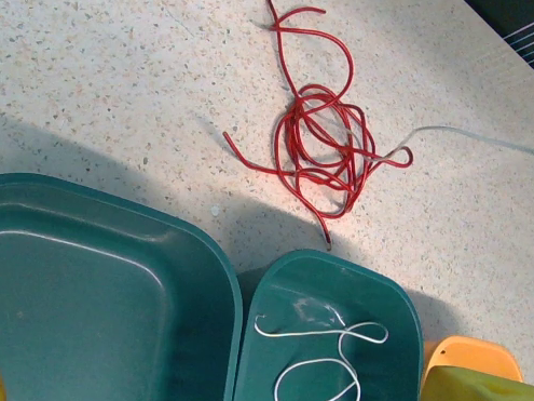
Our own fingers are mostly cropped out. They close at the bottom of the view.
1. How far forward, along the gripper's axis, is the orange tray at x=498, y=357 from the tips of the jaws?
0.221 metres
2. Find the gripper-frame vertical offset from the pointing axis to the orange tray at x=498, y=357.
down: 0.198 metres
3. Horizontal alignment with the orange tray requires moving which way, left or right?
right
